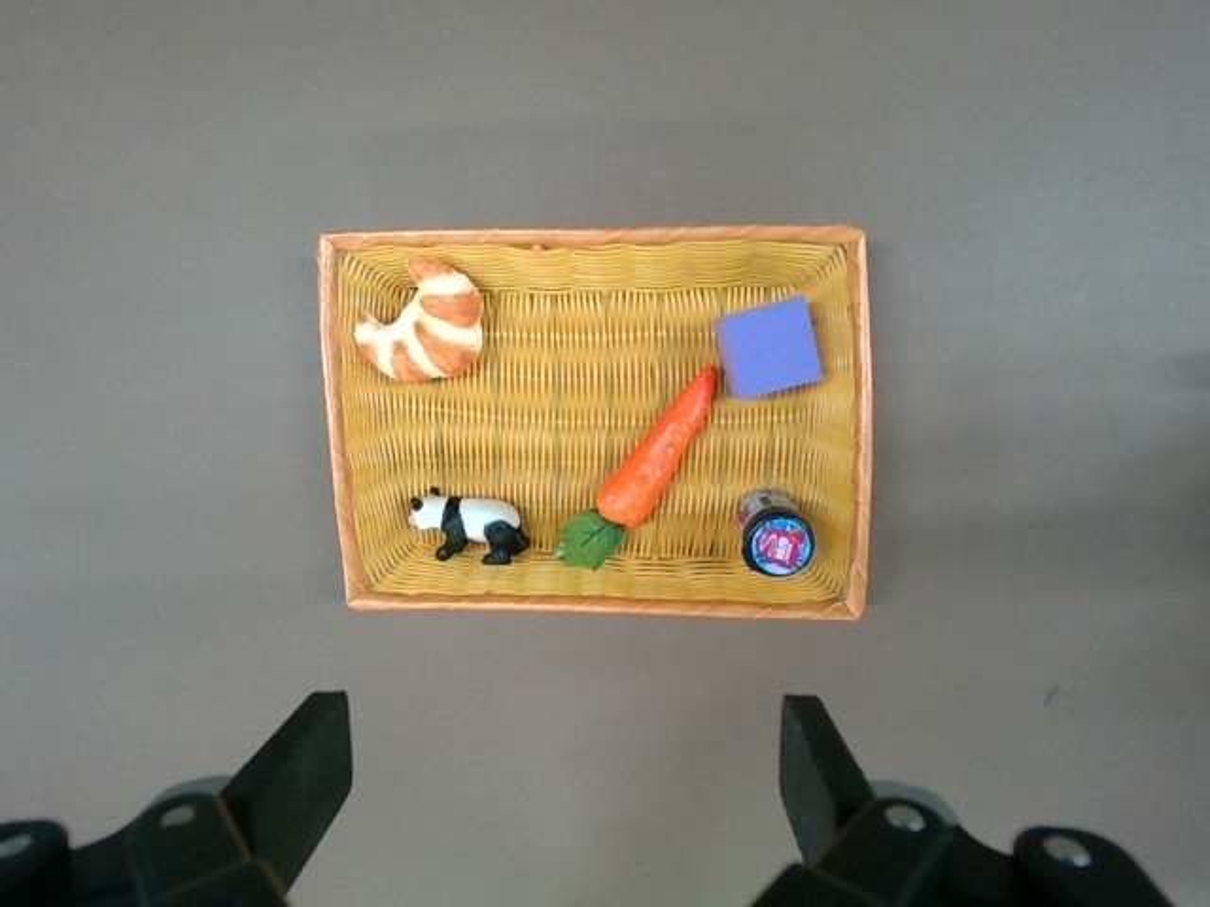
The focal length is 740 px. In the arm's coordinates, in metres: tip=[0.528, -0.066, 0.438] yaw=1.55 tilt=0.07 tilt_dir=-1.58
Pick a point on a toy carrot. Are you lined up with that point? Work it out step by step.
Toy carrot: pixel (628, 496)
Where the gripper would land: (635, 496)
Error right in the image: about -0.006 m
Error up in the image: about 0.000 m
Image right, in the arm's axes = (cos(yaw), sin(yaw)) = (cos(1.55), sin(1.55)) = (0.021, 1.000)
Image up, in the arm's axes = (-sin(yaw), cos(yaw)) = (-1.000, 0.021)
Move = error right * image right + error up * image up = -0.006 * (0.021, 1.000) + 0.000 * (-1.000, 0.021) = (0.000, -0.006) m
Goal = tip + move = (0.528, -0.066) + (0.000, -0.006) = (0.528, -0.072) m
Length of the move = sqrt(0.000^2 + (-0.006)^2) = 0.006 m
Lined up (within 0.02 m)? 0.006 < 0.02, so yes
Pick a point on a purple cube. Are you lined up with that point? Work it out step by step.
Purple cube: pixel (766, 341)
Where the gripper would land: (635, 496)
Error right in the image: about 0.096 m
Error up in the image: about 0.112 m
Image right, in the arm's axes = (cos(yaw), sin(yaw)) = (cos(1.55), sin(1.55)) = (0.021, 1.000)
Image up, in the arm's axes = (-sin(yaw), cos(yaw)) = (-1.000, 0.021)
Move = error right * image right + error up * image up = 0.096 * (0.021, 1.000) + 0.112 * (-1.000, 0.021) = (-0.110, 0.098) m
Goal = tip + move = (0.528, -0.066) + (-0.110, 0.098) = (0.418, 0.032) m
Length of the move = sqrt((-0.110)^2 + 0.098^2) = 0.147 m
Lined up (within 0.02 m)? 0.147 >= 0.02, so no
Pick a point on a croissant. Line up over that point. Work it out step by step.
Croissant: pixel (435, 339)
Where the gripper would land: (635, 496)
Error right in the image: about -0.148 m
Error up in the image: about 0.122 m
Image right, in the arm's axes = (cos(yaw), sin(yaw)) = (cos(1.55), sin(1.55)) = (0.021, 1.000)
Image up, in the arm's axes = (-sin(yaw), cos(yaw)) = (-1.000, 0.021)
Move = error right * image right + error up * image up = -0.148 * (0.021, 1.000) + 0.122 * (-1.000, 0.021) = (-0.125, -0.145) m
Goal = tip + move = (0.528, -0.066) + (-0.125, -0.145) = (0.403, -0.211) m
Length of the move = sqrt((-0.125)^2 + (-0.145)^2) = 0.191 m
Lined up before the move (within 0.02 m)? 0.191 >= 0.02, so no
